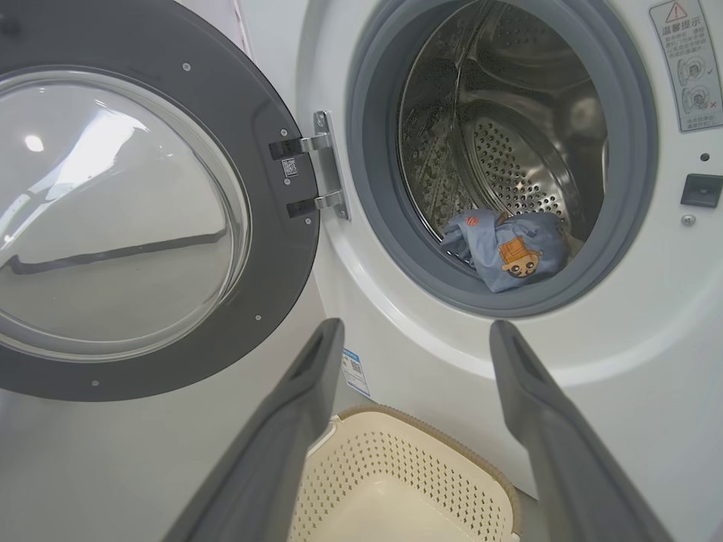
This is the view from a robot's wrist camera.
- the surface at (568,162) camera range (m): 0.55
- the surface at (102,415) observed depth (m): 0.84
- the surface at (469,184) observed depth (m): 0.66
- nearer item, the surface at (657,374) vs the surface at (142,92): surface at (657,374)
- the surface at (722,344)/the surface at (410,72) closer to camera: surface at (722,344)
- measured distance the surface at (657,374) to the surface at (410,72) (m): 0.37
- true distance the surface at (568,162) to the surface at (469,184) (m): 0.17
